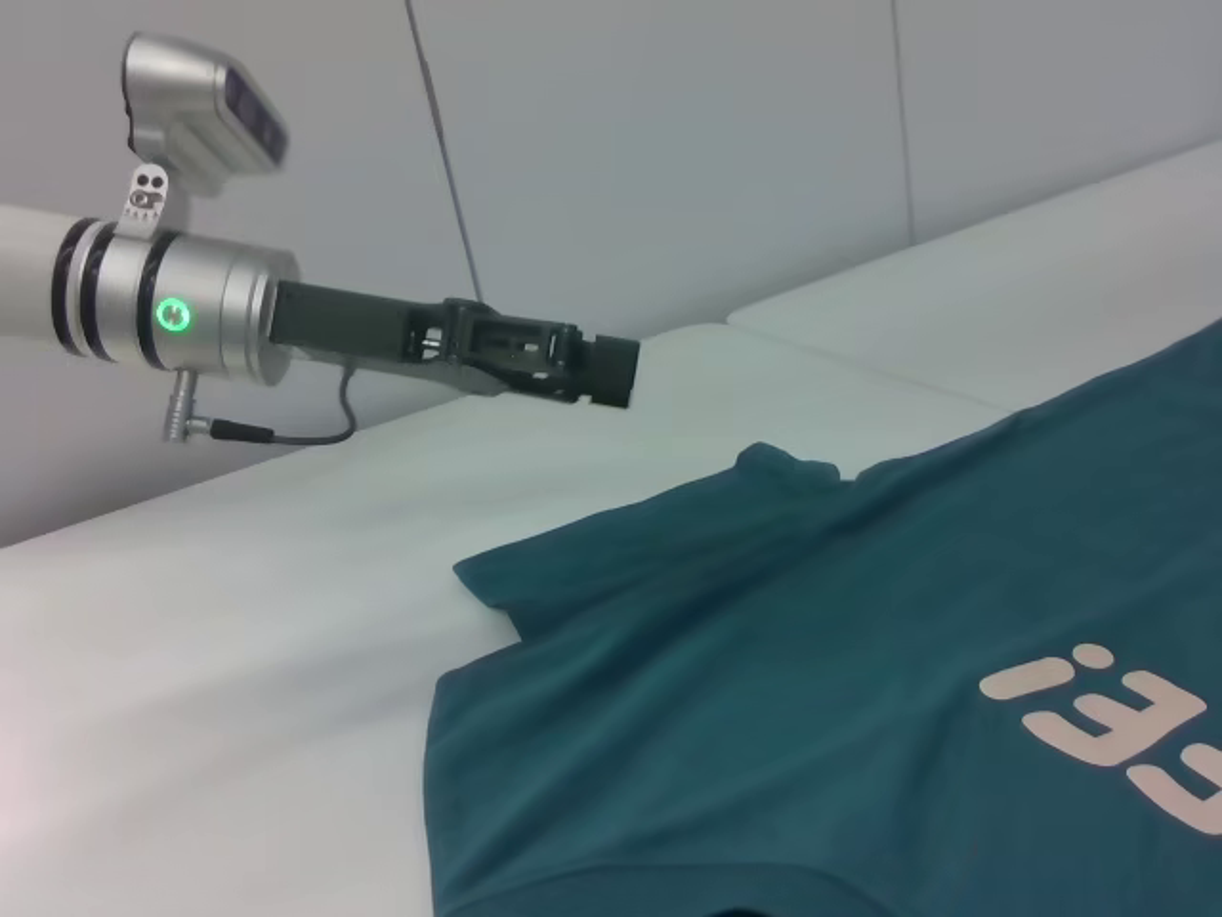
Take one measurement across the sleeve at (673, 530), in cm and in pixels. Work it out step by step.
Actual span ~ 19.4 cm
Edge pixels: (487, 604), (833, 468)
Span in pixels = sqrt((833 - 487)**2 + (604 - 468)**2) = 372 px
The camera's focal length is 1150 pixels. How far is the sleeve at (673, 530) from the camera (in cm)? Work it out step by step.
Distance from the camera = focal length * actual span / span in pixels = 1150 * 19.4 / 372 = 60.0 cm
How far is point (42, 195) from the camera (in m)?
0.739
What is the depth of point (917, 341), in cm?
77.7
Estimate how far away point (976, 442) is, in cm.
59.6
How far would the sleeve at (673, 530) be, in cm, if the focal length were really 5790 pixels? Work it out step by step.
Distance from the camera = focal length * actual span / span in pixels = 5790 * 19.4 / 372 = 302.0 cm
